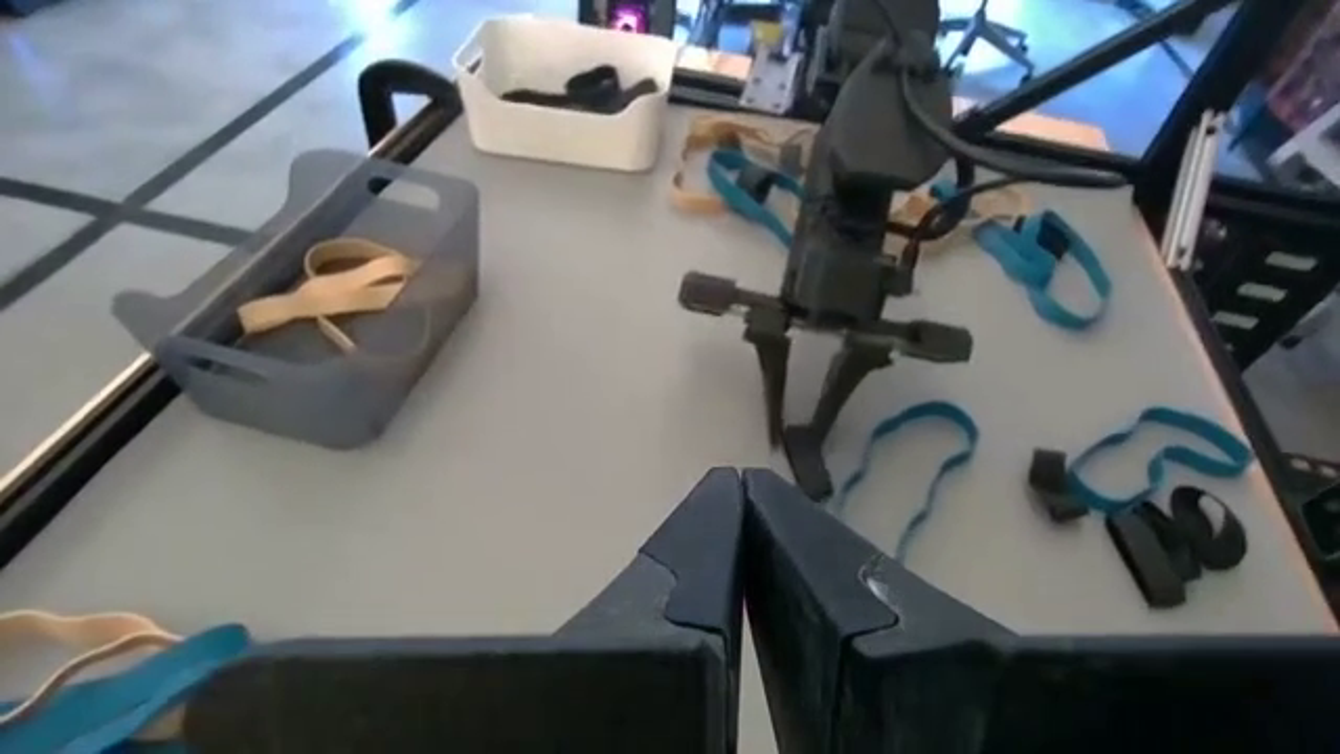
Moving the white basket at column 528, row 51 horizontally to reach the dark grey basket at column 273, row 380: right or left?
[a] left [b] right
[a]
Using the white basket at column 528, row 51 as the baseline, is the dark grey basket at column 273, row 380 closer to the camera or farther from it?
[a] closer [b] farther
[a]
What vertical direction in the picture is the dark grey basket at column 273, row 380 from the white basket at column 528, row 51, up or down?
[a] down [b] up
[a]
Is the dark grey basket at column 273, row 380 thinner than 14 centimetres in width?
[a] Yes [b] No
[b]
